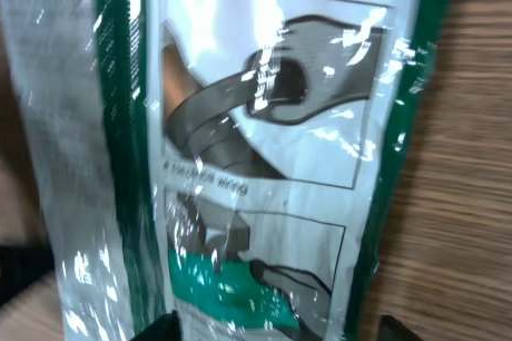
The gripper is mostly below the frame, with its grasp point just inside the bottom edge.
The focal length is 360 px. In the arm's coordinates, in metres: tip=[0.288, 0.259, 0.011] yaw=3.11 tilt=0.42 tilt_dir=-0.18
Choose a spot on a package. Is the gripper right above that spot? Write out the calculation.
Package: pixel (218, 111)
Going straight down, the gripper lands at: (288, 314)
Error right in the image ≈ -0.021 m
Error up in the image ≈ 0.054 m
Image right, in the arm's axes = (cos(yaw), sin(yaw)) = (cos(3.11), sin(3.11)) = (-1.000, 0.032)
Image up, in the arm's axes = (-sin(yaw), cos(yaw)) = (-0.032, -1.000)
Move = error right * image right + error up * image up = -0.021 * (-1.000, 0.032) + 0.054 * (-0.032, -1.000) = (0.019, -0.055) m
New position = tip + move = (0.288, 0.259) + (0.019, -0.055) = (0.307, 0.204) m
Length of the move = sqrt(0.019^2 + (-0.055)^2) = 0.058 m
Lined up (within 0.02 m)? 0.058 >= 0.02, so no
